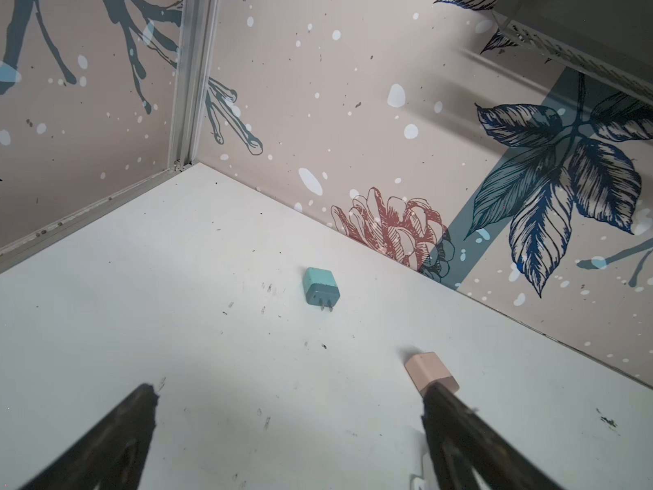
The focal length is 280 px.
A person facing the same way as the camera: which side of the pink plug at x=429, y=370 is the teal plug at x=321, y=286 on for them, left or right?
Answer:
left
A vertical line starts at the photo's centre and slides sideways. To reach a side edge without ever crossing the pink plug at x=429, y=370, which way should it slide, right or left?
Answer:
left
